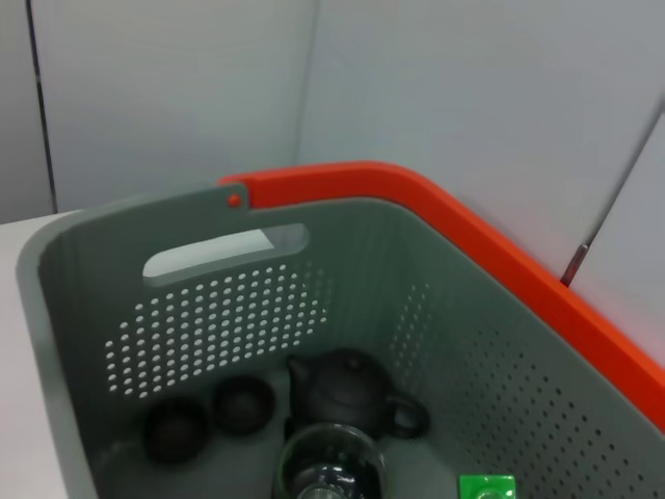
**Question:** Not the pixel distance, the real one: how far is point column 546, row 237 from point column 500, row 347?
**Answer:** 0.097 meters

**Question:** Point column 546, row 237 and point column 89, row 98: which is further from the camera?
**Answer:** point column 89, row 98

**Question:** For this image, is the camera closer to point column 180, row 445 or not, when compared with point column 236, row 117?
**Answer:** yes

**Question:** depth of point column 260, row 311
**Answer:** 0.464 meters

